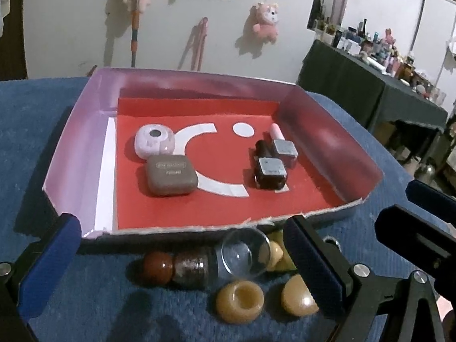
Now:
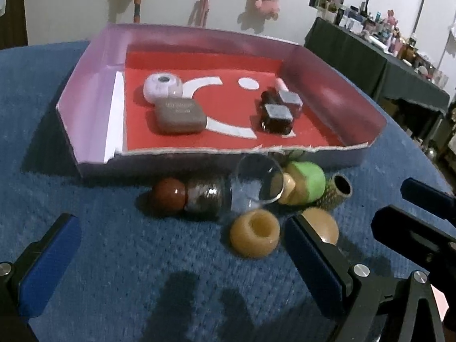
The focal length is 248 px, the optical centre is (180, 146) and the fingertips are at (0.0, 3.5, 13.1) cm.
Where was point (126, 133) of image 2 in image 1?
[116, 194]
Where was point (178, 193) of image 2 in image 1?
[166, 267]
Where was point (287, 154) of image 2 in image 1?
[277, 224]
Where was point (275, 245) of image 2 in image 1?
[258, 313]
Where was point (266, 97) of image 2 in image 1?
[260, 147]
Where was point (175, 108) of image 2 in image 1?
[166, 169]
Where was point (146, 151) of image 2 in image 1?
[133, 231]
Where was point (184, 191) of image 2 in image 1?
[171, 264]
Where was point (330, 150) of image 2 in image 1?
[322, 213]
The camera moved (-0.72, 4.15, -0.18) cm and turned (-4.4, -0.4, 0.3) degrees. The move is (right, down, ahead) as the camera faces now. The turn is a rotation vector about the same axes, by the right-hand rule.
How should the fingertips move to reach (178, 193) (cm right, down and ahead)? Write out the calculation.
In image 1: (166, 267)
Lens distortion: too large to triangulate
Depth by eye ≈ 16.7 cm
Right of the camera = (x − centre x) × depth / focal length = (178 − 180) × 16.7 / 248 = -0.1 cm
Down from the camera = (y − centre y) × depth / focal length = (193 − 146) × 16.7 / 248 = 3.2 cm
From the fingertips = (right, down, depth) − fingertips = (-0.1, 3.2, 16.7) − (0.0, 3.5, 13.1) = (-0.1, -0.3, 3.6) cm
Would closing now pinch that exact spot? no
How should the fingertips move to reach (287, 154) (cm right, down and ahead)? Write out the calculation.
In image 1: (277, 224)
Lens distortion: too large to triangulate
Depth by eye ≈ 18.8 cm
Right of the camera ≈ 8.8 cm
Down from the camera ≈ 0.6 cm
From the fingertips = (right, down, depth) − fingertips = (8.8, 0.6, 18.8) − (0.0, 3.5, 13.1) = (8.8, -2.9, 5.7) cm
Would closing now pinch that exact spot? no
